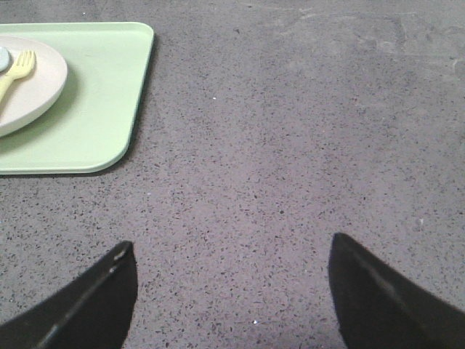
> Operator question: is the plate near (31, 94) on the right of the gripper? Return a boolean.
false
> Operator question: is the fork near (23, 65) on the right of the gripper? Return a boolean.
false
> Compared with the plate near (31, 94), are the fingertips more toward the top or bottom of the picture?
bottom
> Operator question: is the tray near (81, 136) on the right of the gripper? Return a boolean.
false
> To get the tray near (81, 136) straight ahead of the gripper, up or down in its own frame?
down
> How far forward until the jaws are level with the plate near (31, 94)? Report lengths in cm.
30.5
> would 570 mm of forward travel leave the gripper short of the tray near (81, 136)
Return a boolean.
false
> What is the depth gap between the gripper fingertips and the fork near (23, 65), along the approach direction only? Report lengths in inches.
13.8
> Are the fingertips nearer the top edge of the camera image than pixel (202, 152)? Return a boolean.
false
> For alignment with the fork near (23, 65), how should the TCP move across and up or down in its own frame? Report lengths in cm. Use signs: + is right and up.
[-25.5, 3.2]
